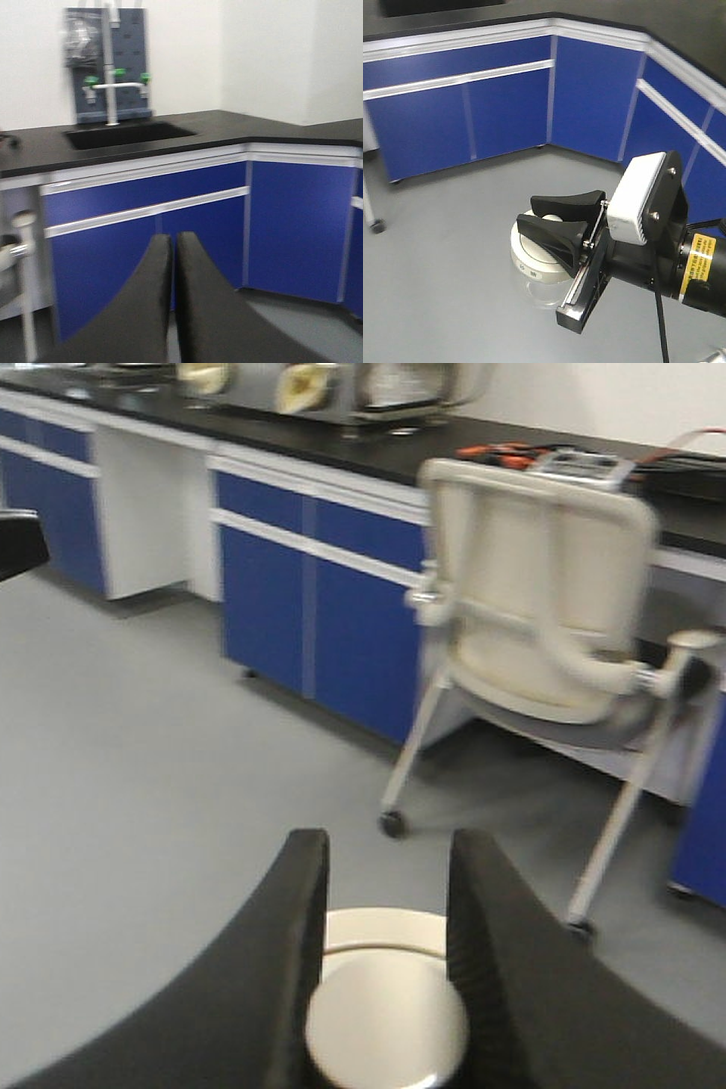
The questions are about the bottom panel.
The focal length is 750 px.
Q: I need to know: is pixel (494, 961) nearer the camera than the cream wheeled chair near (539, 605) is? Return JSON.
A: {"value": true}
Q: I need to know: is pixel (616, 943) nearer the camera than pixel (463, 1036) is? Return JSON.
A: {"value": false}
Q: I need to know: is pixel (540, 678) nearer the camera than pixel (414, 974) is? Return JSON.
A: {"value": false}
